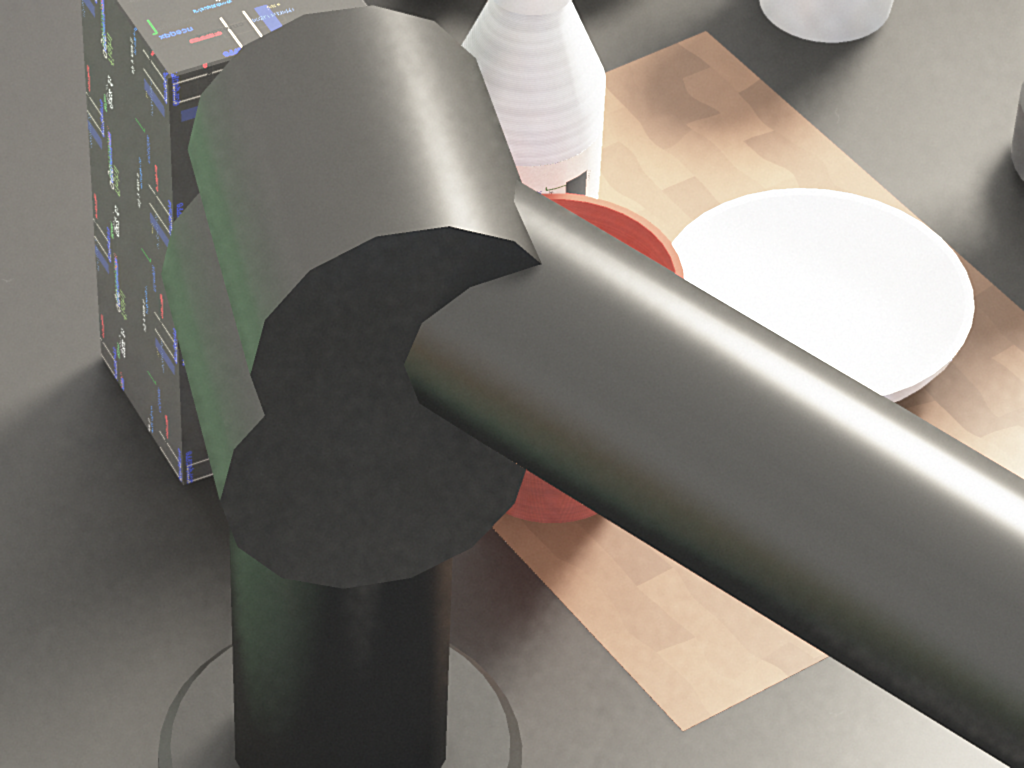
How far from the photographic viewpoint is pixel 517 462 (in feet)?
3.306

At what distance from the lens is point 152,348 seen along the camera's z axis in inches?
50.78

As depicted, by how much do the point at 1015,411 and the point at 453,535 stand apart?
35.4 cm

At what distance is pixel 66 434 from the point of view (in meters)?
1.324

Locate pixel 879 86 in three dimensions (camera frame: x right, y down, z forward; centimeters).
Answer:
(14.5, -11.8, 148.1)

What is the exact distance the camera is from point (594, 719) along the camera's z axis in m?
1.236

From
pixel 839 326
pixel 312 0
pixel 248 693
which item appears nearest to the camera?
pixel 248 693

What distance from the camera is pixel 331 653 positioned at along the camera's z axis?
110.2 cm

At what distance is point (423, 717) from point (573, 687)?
117 mm

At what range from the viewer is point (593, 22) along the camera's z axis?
150.4 cm

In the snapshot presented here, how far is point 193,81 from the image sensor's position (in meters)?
1.187

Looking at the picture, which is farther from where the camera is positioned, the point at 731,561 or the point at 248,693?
the point at 248,693

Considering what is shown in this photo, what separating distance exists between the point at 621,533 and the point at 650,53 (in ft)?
0.876

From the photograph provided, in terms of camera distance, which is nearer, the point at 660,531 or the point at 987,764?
the point at 660,531

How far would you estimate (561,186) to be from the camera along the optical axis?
4.237 ft

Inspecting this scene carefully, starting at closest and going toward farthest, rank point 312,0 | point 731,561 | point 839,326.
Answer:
point 731,561 → point 312,0 → point 839,326

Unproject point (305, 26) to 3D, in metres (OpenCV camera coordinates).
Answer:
(-0.057, -0.099, 1.034)

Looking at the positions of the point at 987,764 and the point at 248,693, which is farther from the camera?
the point at 987,764

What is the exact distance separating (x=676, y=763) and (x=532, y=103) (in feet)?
0.747

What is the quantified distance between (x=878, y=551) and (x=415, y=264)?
0.142m

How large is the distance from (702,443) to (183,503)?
0.369 m

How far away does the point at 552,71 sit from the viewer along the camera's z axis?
126.4 centimetres

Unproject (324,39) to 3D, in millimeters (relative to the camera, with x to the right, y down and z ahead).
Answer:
(-52, -95, 1030)
